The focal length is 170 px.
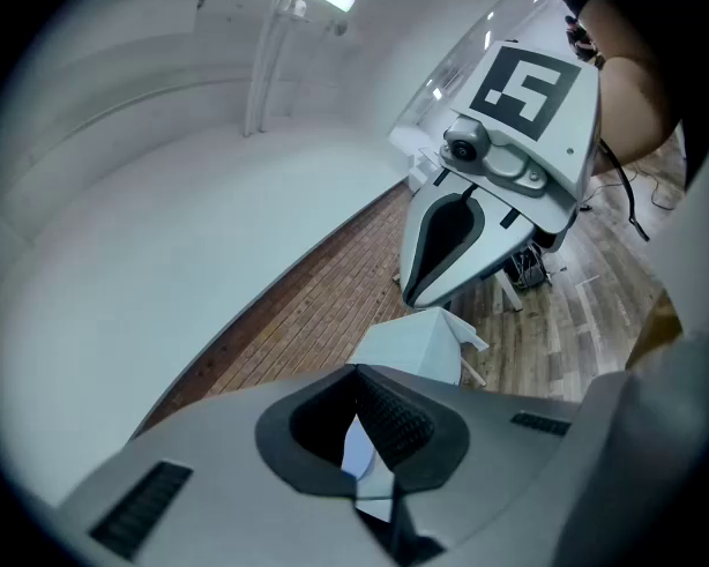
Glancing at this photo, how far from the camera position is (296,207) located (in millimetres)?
1368

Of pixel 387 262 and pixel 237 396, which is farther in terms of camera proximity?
pixel 387 262

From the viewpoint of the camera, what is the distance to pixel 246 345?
3.244ft

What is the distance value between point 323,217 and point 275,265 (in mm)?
628

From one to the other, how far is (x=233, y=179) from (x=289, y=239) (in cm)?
76.8

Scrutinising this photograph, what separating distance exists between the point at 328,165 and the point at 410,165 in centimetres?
197.6

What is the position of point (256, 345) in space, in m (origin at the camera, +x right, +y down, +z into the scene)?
(-0.629, 0.405, 1.019)

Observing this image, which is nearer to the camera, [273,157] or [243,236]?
[243,236]

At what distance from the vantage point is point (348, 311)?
4.700 ft

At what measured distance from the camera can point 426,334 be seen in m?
0.78

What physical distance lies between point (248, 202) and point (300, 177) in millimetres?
618

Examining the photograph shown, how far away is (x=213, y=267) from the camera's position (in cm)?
91.9

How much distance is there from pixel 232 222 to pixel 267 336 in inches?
33.08

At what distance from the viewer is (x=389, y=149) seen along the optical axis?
9.016 ft

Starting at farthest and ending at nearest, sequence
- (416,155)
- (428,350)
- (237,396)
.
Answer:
(416,155)
(428,350)
(237,396)

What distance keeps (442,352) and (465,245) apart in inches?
33.29

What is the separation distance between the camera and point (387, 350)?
3.091 ft

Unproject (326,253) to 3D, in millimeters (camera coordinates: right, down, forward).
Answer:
(-255, -271, 1553)

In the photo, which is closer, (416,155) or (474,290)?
(474,290)

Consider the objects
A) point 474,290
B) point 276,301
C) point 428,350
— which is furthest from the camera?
point 474,290

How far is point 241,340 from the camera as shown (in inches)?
38.88

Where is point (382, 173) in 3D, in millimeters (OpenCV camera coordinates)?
(409, -1594, 2281)

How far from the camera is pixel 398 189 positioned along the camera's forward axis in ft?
9.13
